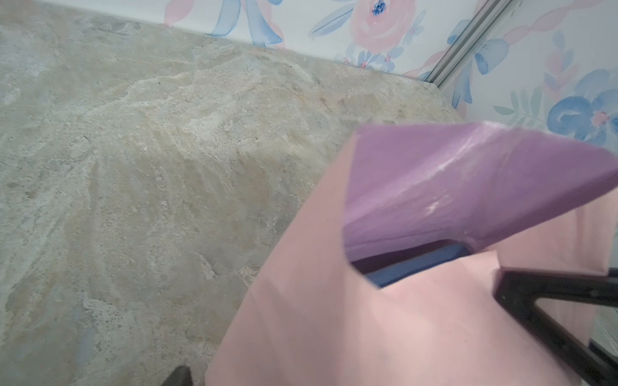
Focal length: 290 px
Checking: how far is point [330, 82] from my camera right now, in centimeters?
Estimated at 50.3 cm.
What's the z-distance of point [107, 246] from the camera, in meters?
That's 0.201 m.
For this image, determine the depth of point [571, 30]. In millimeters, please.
I'd estimate 581 mm.
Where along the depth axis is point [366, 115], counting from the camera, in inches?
The camera is 19.4 in from point [366, 115].
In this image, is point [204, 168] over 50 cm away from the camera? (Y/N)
N
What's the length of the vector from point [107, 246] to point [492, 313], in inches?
9.7 in or so.
